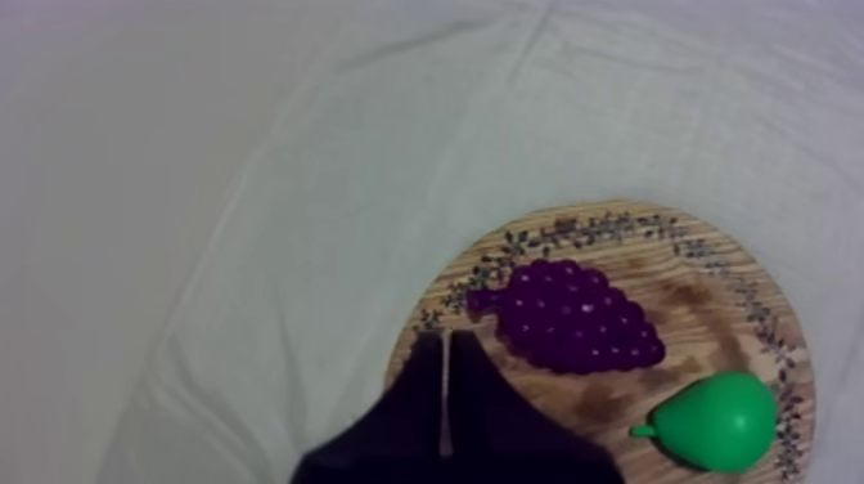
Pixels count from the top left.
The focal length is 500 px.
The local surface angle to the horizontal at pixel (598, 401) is 1°.
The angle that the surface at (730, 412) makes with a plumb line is 77°.
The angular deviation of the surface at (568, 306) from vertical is 86°.
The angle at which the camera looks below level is 66°.
